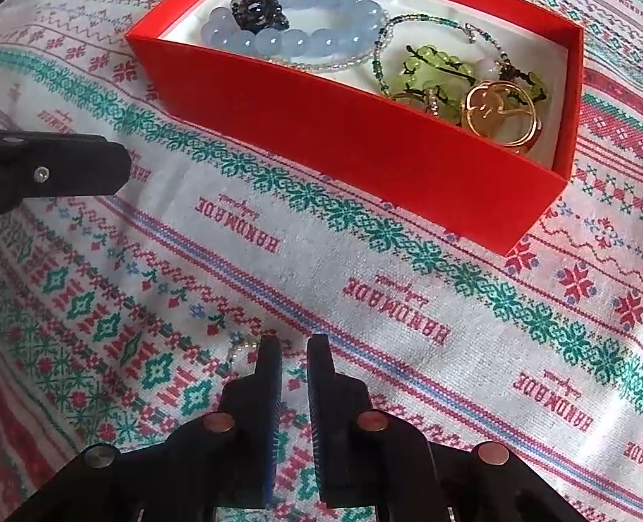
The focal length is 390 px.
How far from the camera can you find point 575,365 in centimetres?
12.0

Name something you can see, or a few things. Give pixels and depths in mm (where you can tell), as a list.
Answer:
- blue bead bracelet (287, 40)
- small silver pearl earring (237, 354): 139 mm
- red box (343, 132): 127 mm

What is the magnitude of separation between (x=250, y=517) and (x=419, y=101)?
0.508ft

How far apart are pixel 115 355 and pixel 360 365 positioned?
3.73 inches

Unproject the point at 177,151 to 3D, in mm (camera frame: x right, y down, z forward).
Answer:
(-65, -50, 165)

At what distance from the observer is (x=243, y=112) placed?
146 millimetres

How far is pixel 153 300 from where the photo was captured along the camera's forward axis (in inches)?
5.77

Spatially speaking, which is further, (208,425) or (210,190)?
(210,190)

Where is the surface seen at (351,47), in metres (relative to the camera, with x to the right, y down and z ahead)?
(0.013, -0.084, 0.137)

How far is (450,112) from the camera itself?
123mm

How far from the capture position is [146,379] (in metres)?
0.131

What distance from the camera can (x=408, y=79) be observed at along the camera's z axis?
131mm

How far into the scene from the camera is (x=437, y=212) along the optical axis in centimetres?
14.2

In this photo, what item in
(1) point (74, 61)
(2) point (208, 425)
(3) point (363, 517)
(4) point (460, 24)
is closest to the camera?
(2) point (208, 425)

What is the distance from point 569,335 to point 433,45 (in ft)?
0.416

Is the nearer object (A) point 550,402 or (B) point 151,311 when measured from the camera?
(A) point 550,402

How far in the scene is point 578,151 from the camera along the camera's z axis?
158mm

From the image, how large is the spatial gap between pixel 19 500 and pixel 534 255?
24.0 cm
